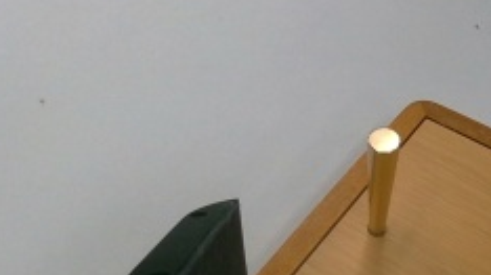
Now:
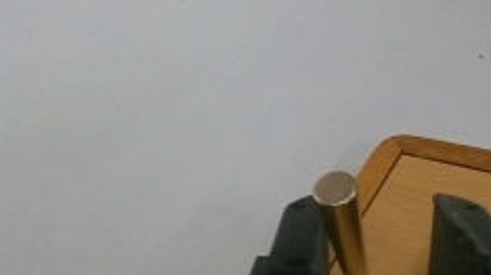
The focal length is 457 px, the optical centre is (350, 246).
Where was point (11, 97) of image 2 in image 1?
[99, 104]
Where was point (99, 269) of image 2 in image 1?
[162, 214]
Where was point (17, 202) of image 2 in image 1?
[105, 173]
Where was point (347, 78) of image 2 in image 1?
[354, 60]
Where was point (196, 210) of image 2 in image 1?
[232, 169]
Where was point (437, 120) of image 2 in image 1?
[435, 84]
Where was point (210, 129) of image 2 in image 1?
[243, 110]
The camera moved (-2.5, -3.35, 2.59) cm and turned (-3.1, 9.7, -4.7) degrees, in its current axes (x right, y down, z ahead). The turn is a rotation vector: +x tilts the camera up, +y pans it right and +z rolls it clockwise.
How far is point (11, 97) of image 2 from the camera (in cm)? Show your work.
Match in image 1: (99, 104)
Lens distortion: small
With the camera's turn undone = (99, 104) rotated by (3.1, -9.7, 4.7) degrees = (-4, 31)
Shift in y = 31 - 97 = -66 px
Pixels from centre = 31 - 246 = -215 px
Depth = (focal length * move down - pixels from centre * move ahead) / shift = (457 * (-3.35) - (-215) * 2.59) / (-66) = (-1530.95 - (-556.85)) / (-66) = -974.1 / (-66) = 14.8 cm
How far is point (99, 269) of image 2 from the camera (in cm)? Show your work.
Match in image 1: (162, 214)
Lens distortion: small
With the camera's turn undone = (162, 214) rotated by (3.1, -9.7, 4.7) degrees = (67, 165)
Shift in y = 165 - 269 = -104 px
Pixels from centre = 165 - 246 = -81 px
Depth = (focal length * move down - pixels from centre * move ahead) / shift = (457 * (-3.35) - (-81) * 2.59) / (-104) = (-1530.95 - (-209.79)) / (-104) = -1321.16 / (-104) = 12.7 cm
